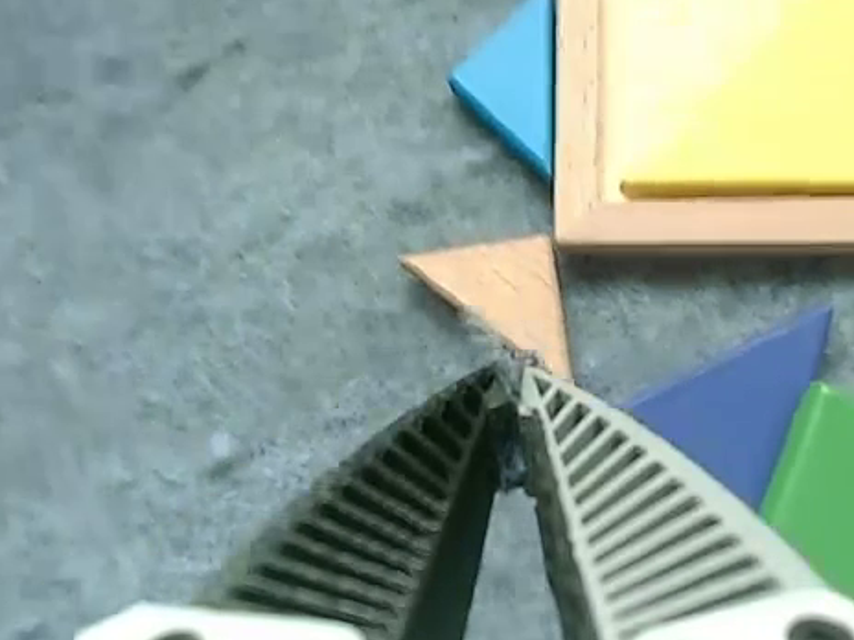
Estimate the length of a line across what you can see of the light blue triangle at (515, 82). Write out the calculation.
Real size ≈ 2.4 cm
Endpoints: (450, 82), (553, 82)
Apparent size = 553 - 450 = 103 px
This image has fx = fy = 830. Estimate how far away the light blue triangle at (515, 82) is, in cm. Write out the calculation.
Depth = focal length * real size / apparent size = 830 * 2.4 / 103 = 19.3 cm
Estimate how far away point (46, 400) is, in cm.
19.8
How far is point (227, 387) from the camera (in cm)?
19.2
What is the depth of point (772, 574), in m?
0.084
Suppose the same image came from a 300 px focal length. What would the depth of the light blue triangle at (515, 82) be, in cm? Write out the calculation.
Depth = focal length * real size / apparent size = 300 * 2.4 / 103 = 7.0 cm
